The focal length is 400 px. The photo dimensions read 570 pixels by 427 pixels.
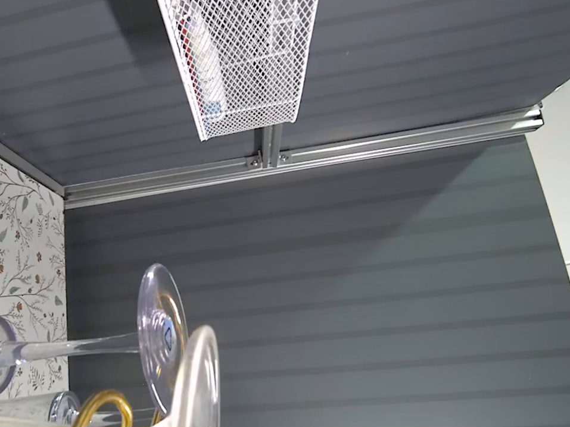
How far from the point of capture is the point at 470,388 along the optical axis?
0.807 metres

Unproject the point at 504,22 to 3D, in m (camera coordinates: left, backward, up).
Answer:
(-0.259, -0.617, 0.222)

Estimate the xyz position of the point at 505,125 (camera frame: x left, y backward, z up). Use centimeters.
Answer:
(-39.2, -91.3, 15.0)

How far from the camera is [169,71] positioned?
1.769ft

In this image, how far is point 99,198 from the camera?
84.1 cm

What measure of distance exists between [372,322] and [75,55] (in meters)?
0.670

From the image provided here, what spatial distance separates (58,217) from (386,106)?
648mm

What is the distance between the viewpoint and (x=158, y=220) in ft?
2.787

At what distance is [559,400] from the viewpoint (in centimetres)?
81.2

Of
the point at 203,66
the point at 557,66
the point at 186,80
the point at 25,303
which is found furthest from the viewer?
the point at 557,66

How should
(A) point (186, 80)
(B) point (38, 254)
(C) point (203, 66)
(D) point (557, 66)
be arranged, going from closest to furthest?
(A) point (186, 80) < (C) point (203, 66) < (B) point (38, 254) < (D) point (557, 66)

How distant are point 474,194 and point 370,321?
0.301 meters

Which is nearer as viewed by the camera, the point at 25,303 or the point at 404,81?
the point at 25,303

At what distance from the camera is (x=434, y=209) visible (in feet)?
2.904

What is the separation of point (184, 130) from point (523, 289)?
0.661 m

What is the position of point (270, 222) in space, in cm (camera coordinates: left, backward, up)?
(3.9, -86.2, -1.8)

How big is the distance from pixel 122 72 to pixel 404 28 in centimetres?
36.2

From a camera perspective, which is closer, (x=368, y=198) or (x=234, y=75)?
(x=234, y=75)

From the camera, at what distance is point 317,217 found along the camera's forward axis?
2.852ft

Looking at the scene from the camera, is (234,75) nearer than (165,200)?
Yes

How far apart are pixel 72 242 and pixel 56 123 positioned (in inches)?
13.02

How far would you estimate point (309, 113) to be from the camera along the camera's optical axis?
2.450 feet

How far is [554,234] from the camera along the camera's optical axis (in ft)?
2.898
